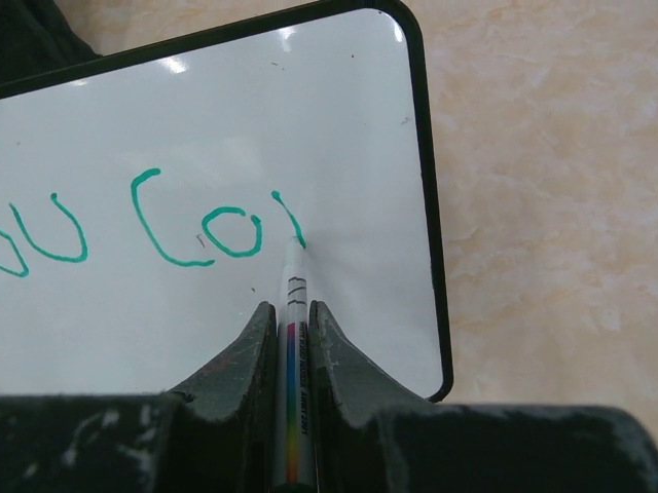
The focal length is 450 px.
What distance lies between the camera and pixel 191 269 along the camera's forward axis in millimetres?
213

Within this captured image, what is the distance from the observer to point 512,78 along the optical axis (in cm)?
37.7

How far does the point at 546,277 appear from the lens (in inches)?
12.18

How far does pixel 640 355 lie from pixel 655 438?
4.7 cm

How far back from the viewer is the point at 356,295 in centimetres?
21.8

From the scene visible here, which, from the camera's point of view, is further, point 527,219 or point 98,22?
point 98,22

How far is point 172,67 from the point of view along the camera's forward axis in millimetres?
167

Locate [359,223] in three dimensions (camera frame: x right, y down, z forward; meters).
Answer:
(0.013, -0.010, 0.197)

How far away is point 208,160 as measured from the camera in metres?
0.185

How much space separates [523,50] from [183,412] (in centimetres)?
43.6

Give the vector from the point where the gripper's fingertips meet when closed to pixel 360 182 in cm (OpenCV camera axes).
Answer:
(2.4, -4.8, 3.9)

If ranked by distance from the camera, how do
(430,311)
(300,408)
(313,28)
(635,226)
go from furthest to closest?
(635,226) → (430,311) → (313,28) → (300,408)

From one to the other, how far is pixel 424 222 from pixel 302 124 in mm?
67

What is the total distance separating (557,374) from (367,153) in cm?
20.4

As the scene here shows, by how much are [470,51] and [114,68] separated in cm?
32.3

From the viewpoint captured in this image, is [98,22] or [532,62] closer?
[532,62]

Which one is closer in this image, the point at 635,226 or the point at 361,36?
the point at 361,36

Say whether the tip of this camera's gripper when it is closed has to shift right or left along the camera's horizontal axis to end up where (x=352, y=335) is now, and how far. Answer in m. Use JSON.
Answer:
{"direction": "right", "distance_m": 0.023}

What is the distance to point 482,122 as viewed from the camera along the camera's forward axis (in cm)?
36.4

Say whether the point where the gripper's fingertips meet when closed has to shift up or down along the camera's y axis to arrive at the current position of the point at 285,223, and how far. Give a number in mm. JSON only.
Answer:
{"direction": "up", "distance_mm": 32}

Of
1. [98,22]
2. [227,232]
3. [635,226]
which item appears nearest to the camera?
[227,232]

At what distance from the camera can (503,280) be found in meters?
0.312

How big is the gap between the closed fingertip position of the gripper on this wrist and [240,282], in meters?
0.076

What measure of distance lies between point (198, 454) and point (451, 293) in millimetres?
294

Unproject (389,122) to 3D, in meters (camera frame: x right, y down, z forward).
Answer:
(0.023, -0.048, 0.174)

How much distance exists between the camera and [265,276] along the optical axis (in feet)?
0.705

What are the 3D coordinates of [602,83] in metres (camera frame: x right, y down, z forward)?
(0.219, -0.131, 0.364)
